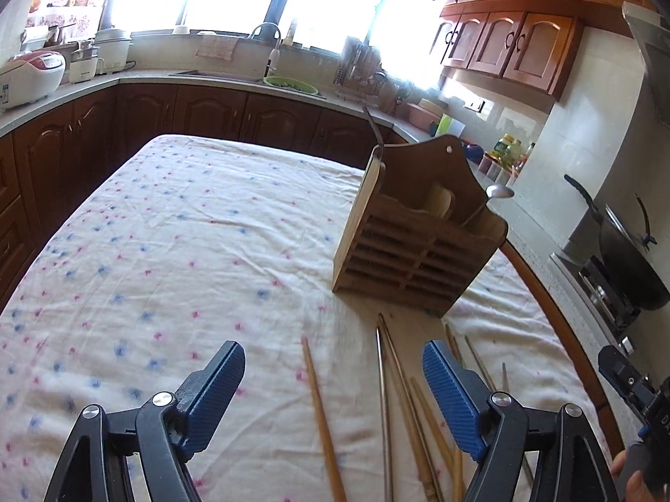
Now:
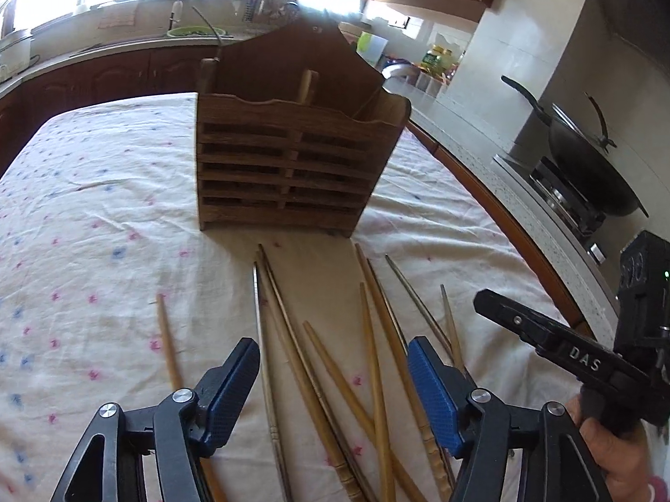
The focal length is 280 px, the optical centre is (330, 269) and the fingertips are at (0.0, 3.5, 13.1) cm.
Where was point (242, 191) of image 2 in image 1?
[377, 270]
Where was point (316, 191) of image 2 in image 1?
[429, 280]
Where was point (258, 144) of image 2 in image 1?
[402, 239]
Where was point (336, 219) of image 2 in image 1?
[436, 303]
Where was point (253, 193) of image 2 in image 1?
[384, 273]
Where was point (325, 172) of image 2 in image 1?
[440, 268]
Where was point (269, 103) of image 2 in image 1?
[419, 212]
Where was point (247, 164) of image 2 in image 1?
[389, 252]
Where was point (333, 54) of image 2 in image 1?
[457, 170]
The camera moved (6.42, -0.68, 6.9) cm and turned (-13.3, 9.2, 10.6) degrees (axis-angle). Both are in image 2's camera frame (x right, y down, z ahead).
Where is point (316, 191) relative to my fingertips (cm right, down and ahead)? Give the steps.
Same point in image 1: (429, 280)
Lens distortion: too large to triangulate
Estimated depth ≈ 21.7 cm
Right of the camera ≈ -1.2 cm
Down from the camera ≈ -6.3 cm
From the fingertips = (right, down, depth) - fingertips = (-1.2, -6.3, 21.7) - (0.0, 3.5, 13.1) = (-1.2, -9.8, 8.6) cm
Is that point where the fingertips would close? no
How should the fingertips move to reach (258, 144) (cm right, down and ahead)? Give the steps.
Same point in image 1: (402, 239)
Lens distortion: too large to triangulate
Estimated depth ≈ 17.1 cm
Right of the camera ≈ -4.9 cm
Down from the camera ≈ -8.5 cm
From the fingertips = (right, down, depth) - fingertips = (-4.9, -8.5, 17.1) - (0.0, 3.5, 13.1) = (-4.9, -12.0, 4.0) cm
Is that point where the fingertips would close? no
